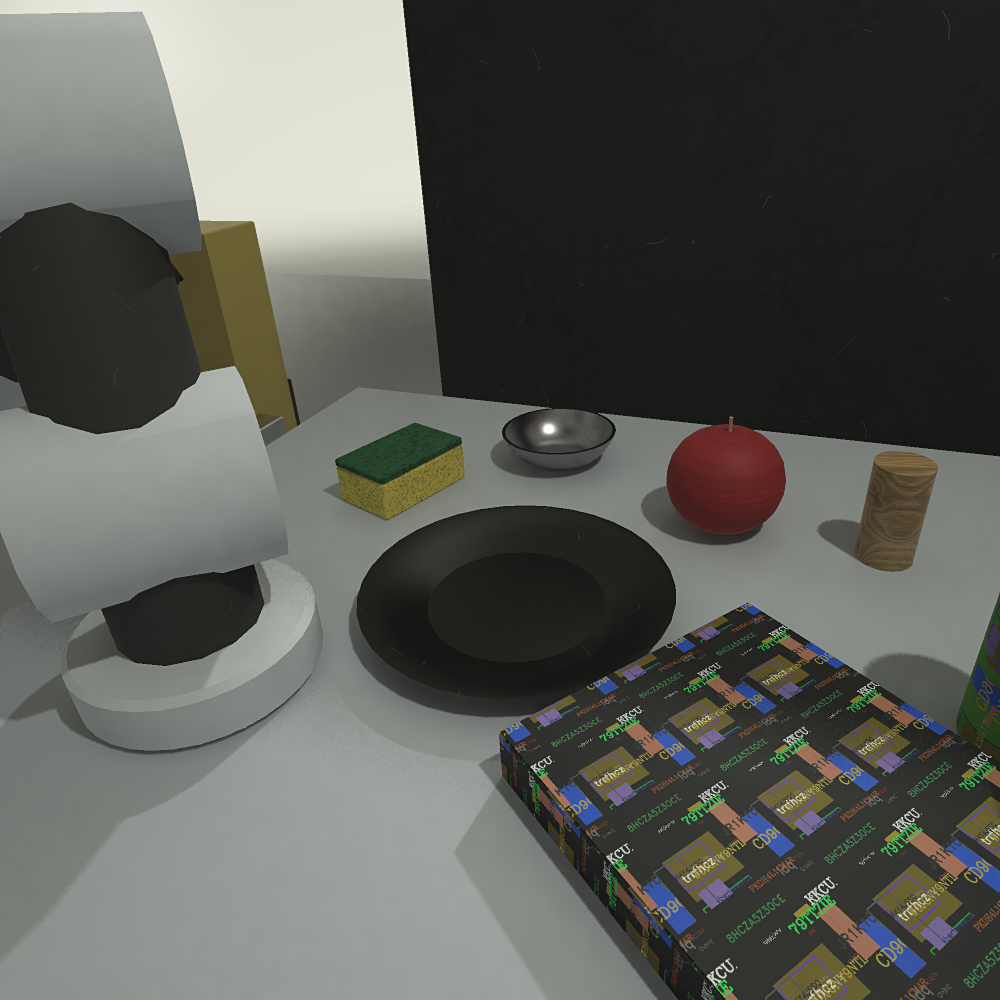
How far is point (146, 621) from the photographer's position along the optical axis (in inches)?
14.43

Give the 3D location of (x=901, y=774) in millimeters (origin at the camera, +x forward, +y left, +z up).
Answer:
(304, -167, -114)

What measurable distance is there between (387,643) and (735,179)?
636 mm

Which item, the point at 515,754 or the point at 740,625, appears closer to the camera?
the point at 515,754

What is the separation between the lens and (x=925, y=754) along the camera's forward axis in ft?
1.023

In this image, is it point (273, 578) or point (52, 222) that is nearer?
point (52, 222)

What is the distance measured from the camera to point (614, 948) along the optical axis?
27.8 centimetres

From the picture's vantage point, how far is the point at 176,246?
0.359 m

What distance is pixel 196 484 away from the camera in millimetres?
336

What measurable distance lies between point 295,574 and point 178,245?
0.196m

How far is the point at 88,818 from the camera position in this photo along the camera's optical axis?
1.124 ft

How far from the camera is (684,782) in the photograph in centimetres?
30.6

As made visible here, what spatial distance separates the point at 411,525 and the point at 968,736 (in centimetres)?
37.2

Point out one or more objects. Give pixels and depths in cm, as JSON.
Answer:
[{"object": "plate", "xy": [516, 601], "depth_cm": 46.2}, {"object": "cylinder", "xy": [894, 510], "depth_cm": 45.3}]

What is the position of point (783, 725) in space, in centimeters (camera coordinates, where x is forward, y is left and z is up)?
(33.0, -12.8, -10.2)

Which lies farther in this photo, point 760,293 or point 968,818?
point 760,293

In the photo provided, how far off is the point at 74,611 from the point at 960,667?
17.98 inches

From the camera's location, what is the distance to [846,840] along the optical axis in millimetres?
279
